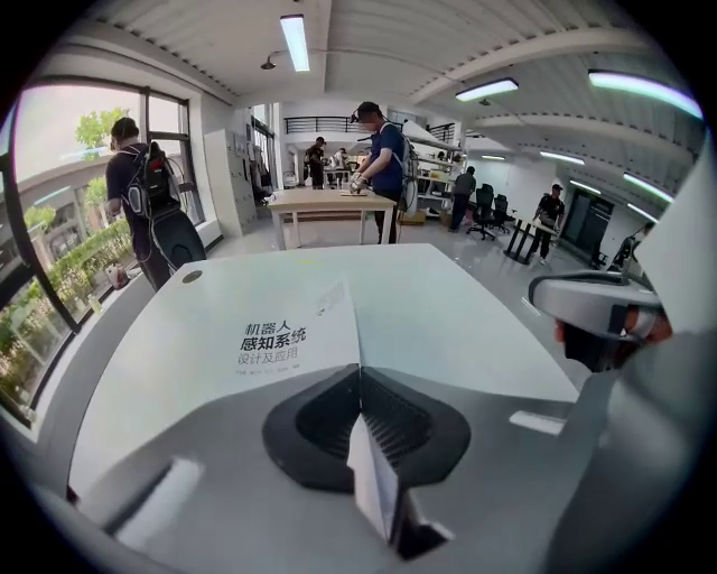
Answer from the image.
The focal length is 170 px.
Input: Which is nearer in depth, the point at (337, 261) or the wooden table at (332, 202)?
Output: Of the wooden table at (332, 202) and the point at (337, 261), the one nearer the lens is the point at (337, 261).
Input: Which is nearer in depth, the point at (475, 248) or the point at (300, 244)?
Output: Of the point at (300, 244) and the point at (475, 248), the one nearer the lens is the point at (300, 244).
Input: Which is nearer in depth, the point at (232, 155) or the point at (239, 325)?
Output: Of the point at (239, 325) and the point at (232, 155), the one nearer the lens is the point at (239, 325).
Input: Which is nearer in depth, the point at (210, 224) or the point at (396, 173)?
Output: Of the point at (396, 173) and the point at (210, 224), the one nearer the lens is the point at (396, 173).
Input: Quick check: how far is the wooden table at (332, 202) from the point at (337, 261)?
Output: As the crow flies, the wooden table at (332, 202) to the point at (337, 261) is 3.2 ft.
